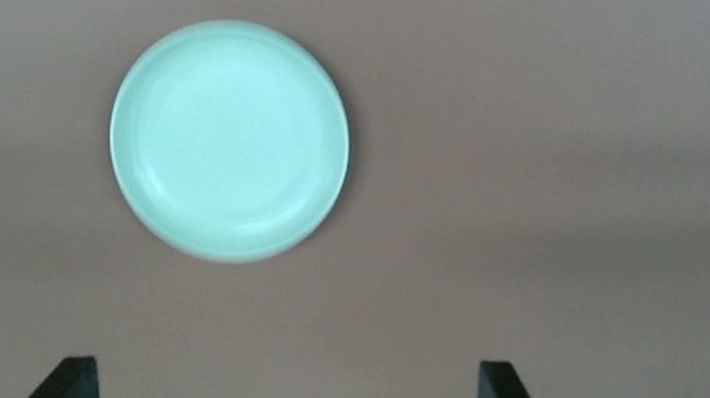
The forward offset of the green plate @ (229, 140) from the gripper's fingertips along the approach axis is 39 cm.
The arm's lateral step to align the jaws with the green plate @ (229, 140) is 8 cm to the left.
